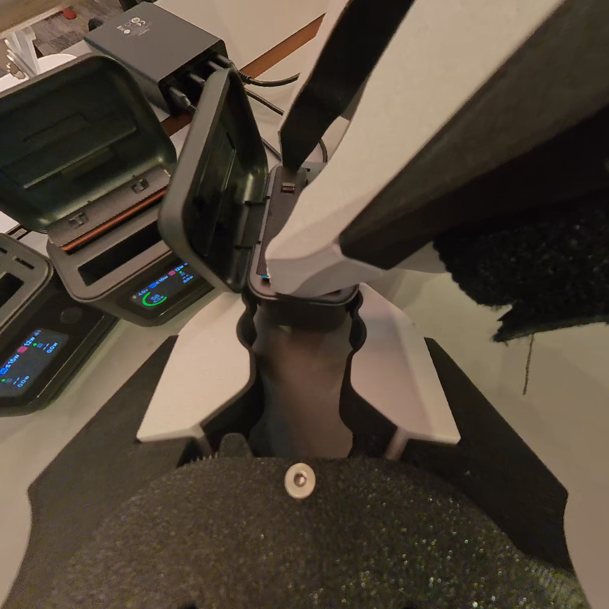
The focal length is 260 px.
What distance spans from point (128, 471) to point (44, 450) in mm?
132

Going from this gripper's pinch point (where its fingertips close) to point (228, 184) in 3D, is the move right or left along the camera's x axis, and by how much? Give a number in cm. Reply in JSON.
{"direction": "left", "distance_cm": 3.2}

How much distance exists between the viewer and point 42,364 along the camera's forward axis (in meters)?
0.125

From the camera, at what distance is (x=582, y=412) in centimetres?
13.0

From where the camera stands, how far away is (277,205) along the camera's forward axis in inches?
4.43

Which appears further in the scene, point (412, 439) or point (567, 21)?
point (412, 439)

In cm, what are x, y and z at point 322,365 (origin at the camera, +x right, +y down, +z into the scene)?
(1.0, 3.4, 14.3)

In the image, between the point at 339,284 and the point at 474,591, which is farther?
the point at 339,284

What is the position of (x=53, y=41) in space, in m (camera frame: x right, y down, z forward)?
(-1.405, -1.470, 1.430)

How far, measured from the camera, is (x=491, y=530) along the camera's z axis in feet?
0.143

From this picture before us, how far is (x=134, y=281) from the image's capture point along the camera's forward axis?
0.112 metres

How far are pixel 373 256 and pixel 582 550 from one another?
0.170m

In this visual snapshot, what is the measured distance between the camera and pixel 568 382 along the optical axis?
0.443 feet

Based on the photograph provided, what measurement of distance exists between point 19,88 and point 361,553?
16.9cm

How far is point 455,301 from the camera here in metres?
0.152

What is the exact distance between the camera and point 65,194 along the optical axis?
0.402 ft

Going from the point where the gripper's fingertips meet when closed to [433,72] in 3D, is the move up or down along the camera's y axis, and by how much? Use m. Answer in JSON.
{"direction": "up", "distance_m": 0.021}

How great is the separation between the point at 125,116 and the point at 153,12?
0.663 feet

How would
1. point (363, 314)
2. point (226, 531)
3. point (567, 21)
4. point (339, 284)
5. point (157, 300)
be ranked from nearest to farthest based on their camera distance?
1. point (567, 21)
2. point (226, 531)
3. point (339, 284)
4. point (363, 314)
5. point (157, 300)

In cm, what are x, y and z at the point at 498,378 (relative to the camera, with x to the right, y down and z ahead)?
(10.4, 4.0, 13.7)

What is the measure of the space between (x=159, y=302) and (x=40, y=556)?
106mm

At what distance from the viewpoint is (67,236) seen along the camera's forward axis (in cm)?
11.1

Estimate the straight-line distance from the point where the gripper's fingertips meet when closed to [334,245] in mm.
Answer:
95

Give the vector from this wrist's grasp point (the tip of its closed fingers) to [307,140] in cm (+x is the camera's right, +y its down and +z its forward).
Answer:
(0.2, -5.7, -3.9)

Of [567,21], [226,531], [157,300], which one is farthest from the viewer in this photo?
[157,300]

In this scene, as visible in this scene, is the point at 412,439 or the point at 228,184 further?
the point at 228,184

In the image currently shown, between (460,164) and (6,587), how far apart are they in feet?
0.733
